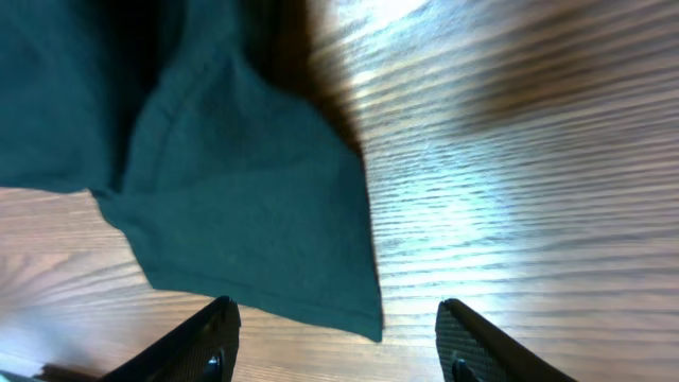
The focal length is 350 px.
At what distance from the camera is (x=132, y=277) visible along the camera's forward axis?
0.854ft

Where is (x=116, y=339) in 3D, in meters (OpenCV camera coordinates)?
(-0.222, 0.151, 0.344)

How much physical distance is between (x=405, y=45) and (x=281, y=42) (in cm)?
4.5

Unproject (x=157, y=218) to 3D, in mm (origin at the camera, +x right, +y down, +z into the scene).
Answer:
(-103, 16, 197)

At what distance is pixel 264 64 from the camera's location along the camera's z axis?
13.0cm

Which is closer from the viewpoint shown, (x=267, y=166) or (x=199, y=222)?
(x=267, y=166)

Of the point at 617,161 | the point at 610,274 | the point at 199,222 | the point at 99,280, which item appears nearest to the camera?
the point at 617,161

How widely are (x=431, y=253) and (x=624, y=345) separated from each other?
3.50 inches

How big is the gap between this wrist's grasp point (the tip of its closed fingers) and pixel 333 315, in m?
0.110

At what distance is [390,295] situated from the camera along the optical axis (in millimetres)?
176

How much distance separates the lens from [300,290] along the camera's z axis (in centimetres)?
19.2

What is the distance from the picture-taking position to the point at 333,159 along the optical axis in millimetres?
140

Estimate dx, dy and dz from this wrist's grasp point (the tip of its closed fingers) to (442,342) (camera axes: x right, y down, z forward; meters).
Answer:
(0.029, 0.006, -0.004)

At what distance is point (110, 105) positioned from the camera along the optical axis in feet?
0.486

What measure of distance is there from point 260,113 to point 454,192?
0.272 ft

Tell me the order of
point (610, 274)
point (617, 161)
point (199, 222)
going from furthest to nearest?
point (199, 222) > point (610, 274) > point (617, 161)

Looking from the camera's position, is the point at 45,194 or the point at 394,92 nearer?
the point at 394,92

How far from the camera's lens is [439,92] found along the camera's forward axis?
4.55 inches

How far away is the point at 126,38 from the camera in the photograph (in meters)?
0.134

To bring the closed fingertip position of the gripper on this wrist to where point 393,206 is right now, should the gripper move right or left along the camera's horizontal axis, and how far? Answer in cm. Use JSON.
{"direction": "right", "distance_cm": 2.4}

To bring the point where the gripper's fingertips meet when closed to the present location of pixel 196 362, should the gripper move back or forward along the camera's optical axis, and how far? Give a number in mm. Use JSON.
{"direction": "back", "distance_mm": 26}

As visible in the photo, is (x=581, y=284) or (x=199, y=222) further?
(x=199, y=222)

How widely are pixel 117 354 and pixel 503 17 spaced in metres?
0.456

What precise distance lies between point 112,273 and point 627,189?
1.048ft

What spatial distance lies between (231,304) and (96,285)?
27.5 centimetres

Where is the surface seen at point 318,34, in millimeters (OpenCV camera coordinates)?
(-6, -54, 119)

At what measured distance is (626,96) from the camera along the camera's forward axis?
0.099 meters
